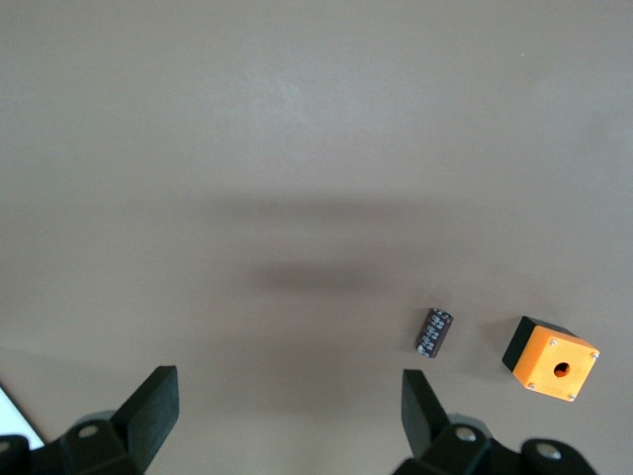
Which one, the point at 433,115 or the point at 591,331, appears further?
the point at 591,331

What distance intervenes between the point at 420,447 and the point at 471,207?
421mm

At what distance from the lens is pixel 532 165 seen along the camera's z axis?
48.4 cm

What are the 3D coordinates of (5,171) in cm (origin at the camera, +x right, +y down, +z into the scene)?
(-38.9, -8.4, 47.1)

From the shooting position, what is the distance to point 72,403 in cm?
54.9

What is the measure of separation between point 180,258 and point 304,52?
0.30 m

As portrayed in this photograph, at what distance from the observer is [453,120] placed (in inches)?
18.44

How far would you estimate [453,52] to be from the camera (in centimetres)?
45.0

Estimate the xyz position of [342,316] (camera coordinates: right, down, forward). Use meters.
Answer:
(0.033, 0.106, 0.527)

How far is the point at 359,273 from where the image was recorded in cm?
51.3

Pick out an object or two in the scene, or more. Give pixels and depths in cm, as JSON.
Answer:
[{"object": "small black ribbed block", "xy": [433, 331], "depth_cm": 50.9}]

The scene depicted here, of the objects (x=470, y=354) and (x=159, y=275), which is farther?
(x=470, y=354)

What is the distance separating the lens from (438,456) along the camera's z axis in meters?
0.10

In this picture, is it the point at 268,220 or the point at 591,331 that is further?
the point at 591,331

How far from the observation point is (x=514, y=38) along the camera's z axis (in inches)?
17.62

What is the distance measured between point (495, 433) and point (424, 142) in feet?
1.48

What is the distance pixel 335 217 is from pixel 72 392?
45.4 cm

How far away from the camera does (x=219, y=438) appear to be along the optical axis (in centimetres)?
56.9
